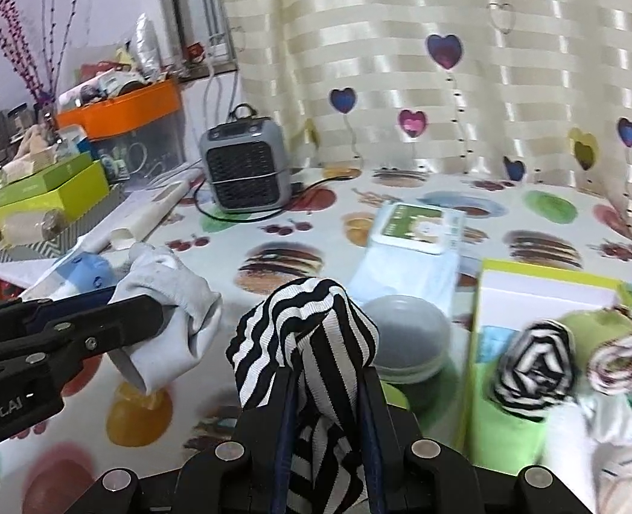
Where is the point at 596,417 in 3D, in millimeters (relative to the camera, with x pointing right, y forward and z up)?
(177, 168, -97)

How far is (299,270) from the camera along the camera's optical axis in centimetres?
40.0

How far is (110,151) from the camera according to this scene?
2.322 ft

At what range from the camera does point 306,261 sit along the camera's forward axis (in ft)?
1.35

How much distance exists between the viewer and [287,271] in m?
0.40

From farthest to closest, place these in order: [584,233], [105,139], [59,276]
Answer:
1. [105,139]
2. [584,233]
3. [59,276]

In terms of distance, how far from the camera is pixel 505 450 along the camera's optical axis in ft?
0.53

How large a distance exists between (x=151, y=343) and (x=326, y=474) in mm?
95

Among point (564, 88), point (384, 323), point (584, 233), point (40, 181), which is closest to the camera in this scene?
point (384, 323)

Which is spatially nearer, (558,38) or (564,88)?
(558,38)

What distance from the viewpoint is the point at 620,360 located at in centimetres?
15.0

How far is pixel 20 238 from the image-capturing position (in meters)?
0.52

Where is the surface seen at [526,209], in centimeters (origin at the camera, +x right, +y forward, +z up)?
(29.8, 46.6, 7.3)

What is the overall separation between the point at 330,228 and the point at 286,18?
0.40m

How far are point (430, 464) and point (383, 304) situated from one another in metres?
0.18

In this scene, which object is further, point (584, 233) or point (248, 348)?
point (584, 233)

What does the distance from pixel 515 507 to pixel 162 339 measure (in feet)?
0.48

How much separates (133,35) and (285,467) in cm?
92.3

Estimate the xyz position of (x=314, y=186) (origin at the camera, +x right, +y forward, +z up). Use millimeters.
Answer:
(-2, 598, 115)

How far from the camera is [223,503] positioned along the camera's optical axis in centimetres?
6.2

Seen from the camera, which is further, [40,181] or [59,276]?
[40,181]

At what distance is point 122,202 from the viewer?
0.70 m

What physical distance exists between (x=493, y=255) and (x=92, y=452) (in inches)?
17.33
